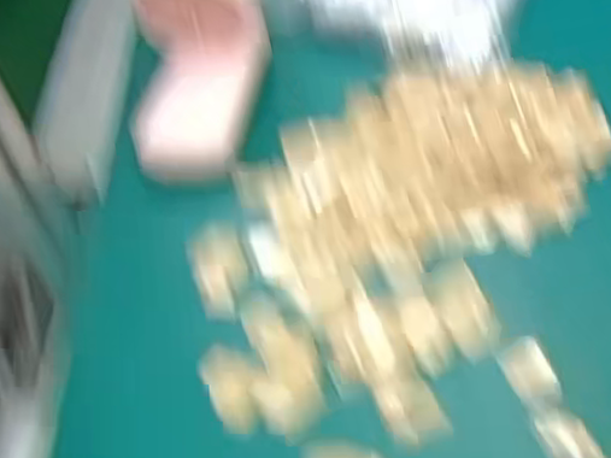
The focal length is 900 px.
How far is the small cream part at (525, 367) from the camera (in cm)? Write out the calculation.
Opposite edges: (520, 338), (557, 402)
Actual size ~ 2.6 cm
Apparent size = sqrt((557 - 520)**2 + (402 - 338)**2) = 74 px
Depth = focal length * actual size / apparent size = 900 * 2.6 / 74 = 31.6 cm
